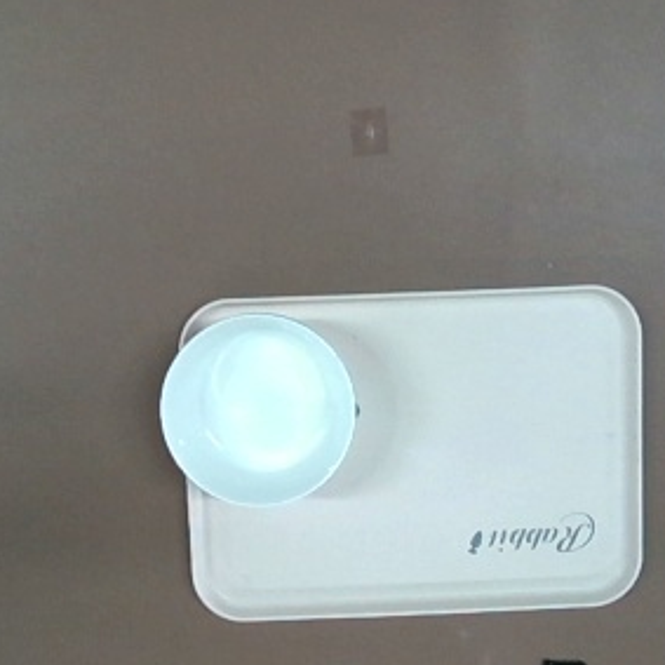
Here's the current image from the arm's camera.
Q1. What's the minimum gripper opening that fits around the white bowl near (259, 395)? Measure in inches. Leave out the unit.
A1. 4.7

